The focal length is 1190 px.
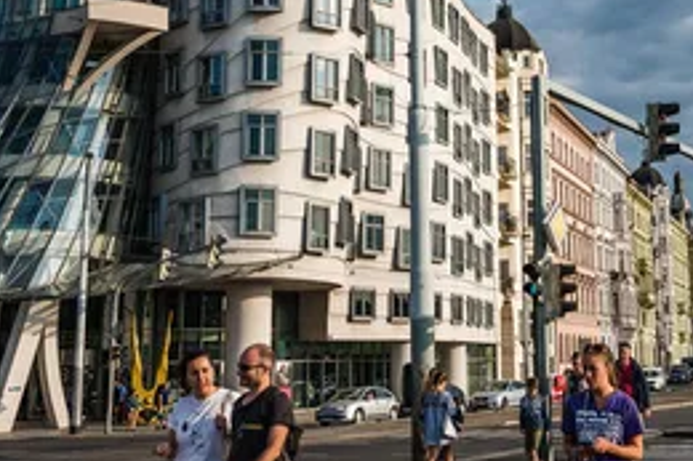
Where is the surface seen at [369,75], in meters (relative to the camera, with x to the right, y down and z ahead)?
(1.02, -6.96, 53.51)

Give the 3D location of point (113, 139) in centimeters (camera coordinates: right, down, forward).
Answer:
(-936, -372, 4940)

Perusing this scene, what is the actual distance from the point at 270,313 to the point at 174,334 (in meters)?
5.00

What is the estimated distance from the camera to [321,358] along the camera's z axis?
52462 mm

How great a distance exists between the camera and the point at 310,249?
4698 cm

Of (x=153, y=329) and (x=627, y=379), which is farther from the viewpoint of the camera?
(x=153, y=329)

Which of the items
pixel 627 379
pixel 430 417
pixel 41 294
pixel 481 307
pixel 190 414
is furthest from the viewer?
pixel 481 307

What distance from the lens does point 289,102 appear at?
47465 millimetres

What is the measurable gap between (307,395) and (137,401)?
841 cm

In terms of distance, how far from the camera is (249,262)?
46225mm

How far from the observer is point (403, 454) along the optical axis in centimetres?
2754

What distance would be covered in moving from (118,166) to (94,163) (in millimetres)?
3005

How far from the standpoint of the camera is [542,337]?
1911 cm

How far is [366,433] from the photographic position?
38.0m

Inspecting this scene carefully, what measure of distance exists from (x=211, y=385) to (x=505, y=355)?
226 feet

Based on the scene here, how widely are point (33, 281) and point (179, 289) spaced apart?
25.0 feet

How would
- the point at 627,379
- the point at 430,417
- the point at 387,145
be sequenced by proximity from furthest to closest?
the point at 387,145 > the point at 430,417 > the point at 627,379

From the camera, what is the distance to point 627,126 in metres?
19.3

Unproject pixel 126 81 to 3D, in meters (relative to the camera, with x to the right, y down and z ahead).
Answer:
(-8.98, -6.18, 49.98)

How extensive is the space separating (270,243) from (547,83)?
28053 mm

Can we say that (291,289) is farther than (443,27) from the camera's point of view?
No

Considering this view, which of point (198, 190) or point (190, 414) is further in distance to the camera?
point (198, 190)

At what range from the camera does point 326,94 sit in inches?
1891
